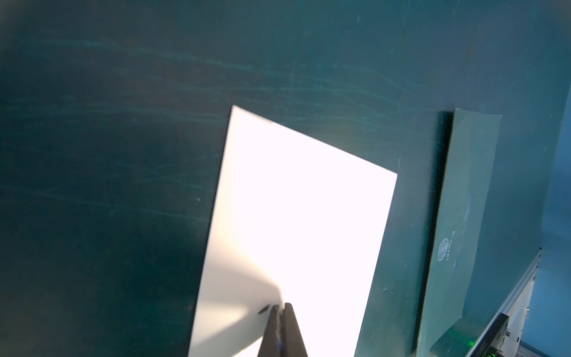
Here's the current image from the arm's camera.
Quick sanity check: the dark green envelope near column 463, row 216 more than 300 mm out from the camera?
no
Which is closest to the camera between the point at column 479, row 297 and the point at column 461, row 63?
the point at column 461, row 63
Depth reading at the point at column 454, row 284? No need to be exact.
213 mm
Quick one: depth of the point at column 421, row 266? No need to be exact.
169 mm
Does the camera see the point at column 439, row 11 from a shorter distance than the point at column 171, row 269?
no
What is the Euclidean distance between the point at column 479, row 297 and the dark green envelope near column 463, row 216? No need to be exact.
170 mm
